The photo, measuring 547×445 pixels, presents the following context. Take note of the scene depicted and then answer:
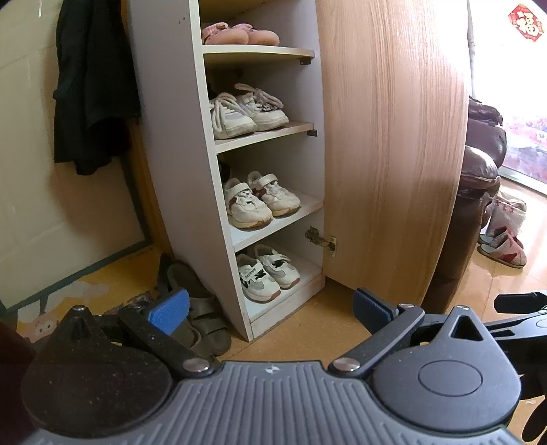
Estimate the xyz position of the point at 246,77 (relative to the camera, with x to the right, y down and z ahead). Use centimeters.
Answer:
(-6.9, -42.2, 62.3)

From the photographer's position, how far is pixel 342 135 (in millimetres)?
496

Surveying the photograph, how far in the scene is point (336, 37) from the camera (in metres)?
0.39

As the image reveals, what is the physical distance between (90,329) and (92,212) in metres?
1.05

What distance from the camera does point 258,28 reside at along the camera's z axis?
1.647ft

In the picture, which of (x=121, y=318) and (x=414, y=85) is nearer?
(x=121, y=318)

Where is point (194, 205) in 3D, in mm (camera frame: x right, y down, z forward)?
(-161, -47, 518)

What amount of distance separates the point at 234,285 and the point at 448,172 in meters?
0.47

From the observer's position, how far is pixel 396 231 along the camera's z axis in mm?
494

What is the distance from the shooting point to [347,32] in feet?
1.20

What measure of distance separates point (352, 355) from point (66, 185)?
3.570 feet

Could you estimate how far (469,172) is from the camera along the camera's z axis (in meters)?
0.35

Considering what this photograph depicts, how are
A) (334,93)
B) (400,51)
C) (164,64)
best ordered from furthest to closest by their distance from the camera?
(334,93)
(164,64)
(400,51)

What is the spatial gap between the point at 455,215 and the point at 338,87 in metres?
0.35

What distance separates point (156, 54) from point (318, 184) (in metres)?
0.48

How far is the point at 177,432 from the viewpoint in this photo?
0.04m

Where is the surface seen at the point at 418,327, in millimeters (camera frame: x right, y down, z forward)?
(57, 39, 81)

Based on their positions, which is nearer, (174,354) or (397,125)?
(174,354)

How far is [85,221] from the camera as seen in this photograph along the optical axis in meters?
0.86

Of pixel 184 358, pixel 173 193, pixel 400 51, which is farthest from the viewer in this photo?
pixel 173 193

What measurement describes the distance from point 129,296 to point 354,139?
853 mm

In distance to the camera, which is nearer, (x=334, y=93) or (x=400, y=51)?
(x=400, y=51)

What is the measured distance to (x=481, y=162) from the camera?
0.34 metres
